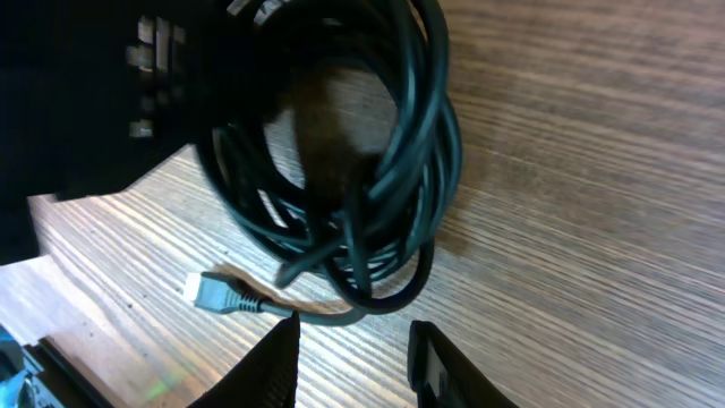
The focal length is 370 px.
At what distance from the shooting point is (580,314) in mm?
124

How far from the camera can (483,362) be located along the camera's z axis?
145 mm

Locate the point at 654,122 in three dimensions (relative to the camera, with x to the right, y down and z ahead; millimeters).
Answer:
(84, -23, 104)

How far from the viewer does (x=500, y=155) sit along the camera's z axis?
12.6 cm

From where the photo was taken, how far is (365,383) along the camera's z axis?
0.178m

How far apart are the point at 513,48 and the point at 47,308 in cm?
48.1

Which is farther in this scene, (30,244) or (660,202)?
(660,202)

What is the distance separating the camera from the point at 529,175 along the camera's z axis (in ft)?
0.402

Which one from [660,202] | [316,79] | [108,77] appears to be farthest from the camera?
[316,79]

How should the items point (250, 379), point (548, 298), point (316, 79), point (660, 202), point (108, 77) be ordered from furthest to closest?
point (316, 79) → point (548, 298) → point (660, 202) → point (108, 77) → point (250, 379)

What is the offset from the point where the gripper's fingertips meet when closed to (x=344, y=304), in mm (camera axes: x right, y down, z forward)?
(-6, 13, 79)

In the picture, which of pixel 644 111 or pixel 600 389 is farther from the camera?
pixel 600 389

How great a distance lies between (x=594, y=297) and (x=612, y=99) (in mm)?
63

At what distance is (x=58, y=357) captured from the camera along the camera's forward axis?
37.8cm

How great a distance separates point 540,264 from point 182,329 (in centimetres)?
23.2

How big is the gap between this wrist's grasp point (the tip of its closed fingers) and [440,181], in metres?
0.056

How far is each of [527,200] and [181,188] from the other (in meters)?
0.189

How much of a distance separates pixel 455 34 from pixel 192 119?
0.092 m

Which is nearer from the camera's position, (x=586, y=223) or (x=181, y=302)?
(x=586, y=223)

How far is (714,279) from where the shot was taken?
0.104 meters

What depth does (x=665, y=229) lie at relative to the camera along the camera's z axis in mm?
107

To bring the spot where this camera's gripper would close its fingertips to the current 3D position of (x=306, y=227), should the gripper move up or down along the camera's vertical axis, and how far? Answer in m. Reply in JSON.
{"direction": "up", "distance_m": 0.025}

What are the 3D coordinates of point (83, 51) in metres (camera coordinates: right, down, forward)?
(-0.060, -0.033, 0.079)

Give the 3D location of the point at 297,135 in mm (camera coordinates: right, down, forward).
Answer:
(-28, -31, 168)

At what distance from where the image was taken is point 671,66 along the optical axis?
10.0 centimetres

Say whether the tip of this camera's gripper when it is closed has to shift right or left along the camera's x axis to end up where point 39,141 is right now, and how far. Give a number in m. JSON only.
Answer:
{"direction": "left", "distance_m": 0.068}

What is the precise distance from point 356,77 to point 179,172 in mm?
131
